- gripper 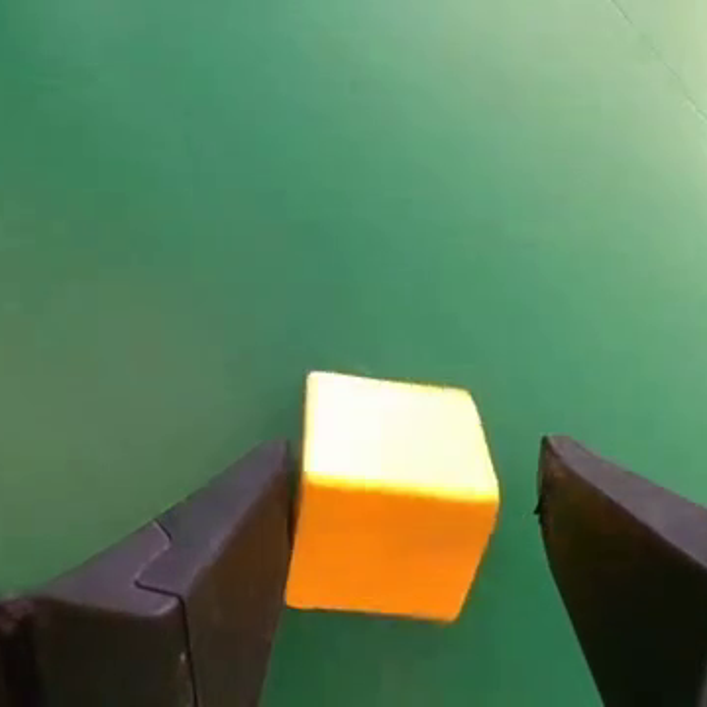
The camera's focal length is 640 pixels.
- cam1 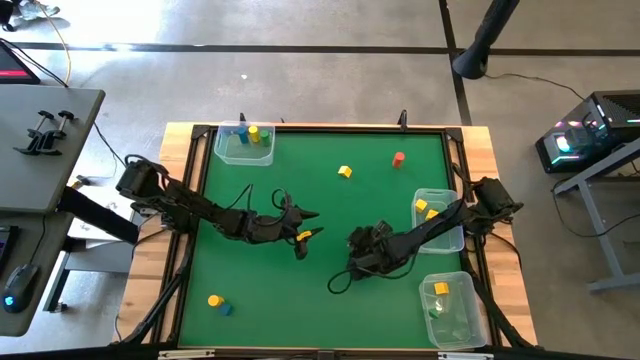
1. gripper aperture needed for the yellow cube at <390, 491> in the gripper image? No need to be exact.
3 centimetres.
